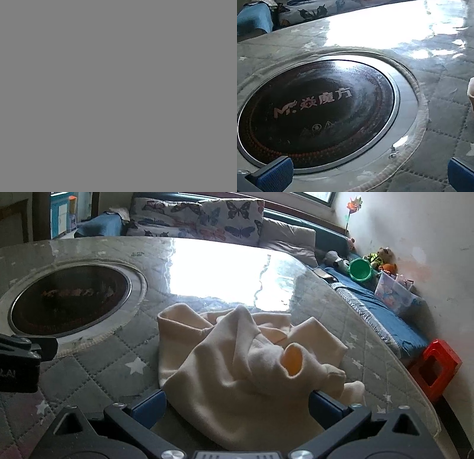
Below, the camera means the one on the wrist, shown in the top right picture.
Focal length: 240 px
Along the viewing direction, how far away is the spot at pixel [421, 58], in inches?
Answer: 15.0
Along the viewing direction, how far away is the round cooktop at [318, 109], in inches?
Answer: 12.6
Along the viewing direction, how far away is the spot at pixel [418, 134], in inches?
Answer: 10.1
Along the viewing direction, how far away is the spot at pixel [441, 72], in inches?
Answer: 13.5
